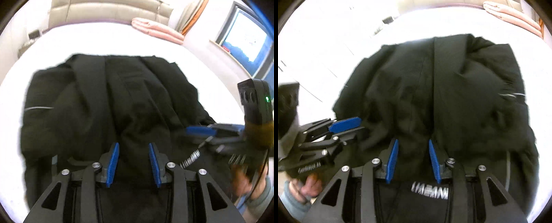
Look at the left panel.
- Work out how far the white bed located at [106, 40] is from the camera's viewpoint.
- It's about 52 cm away.
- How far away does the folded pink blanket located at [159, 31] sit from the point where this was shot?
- It's roughly 90 cm from the lens.
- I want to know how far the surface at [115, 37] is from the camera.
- 61 cm or so.
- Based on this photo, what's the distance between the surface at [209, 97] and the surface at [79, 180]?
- ~63 cm
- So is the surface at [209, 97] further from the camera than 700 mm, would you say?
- nope
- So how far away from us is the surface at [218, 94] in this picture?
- The surface at [218, 94] sits about 57 cm away.
